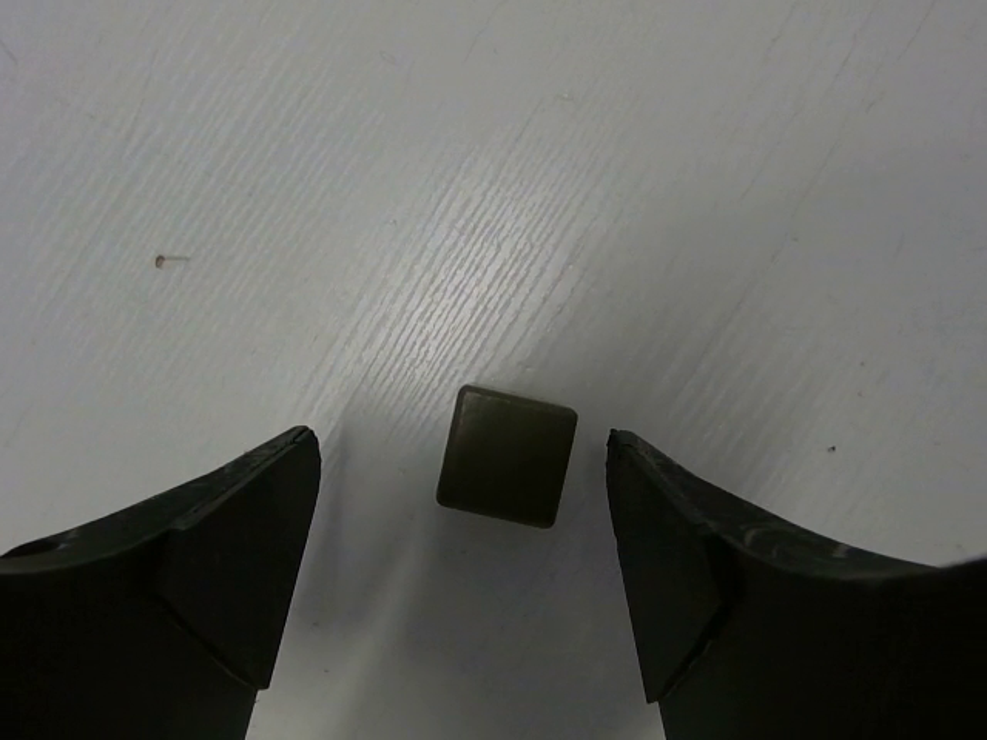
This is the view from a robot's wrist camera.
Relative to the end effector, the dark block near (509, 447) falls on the right.
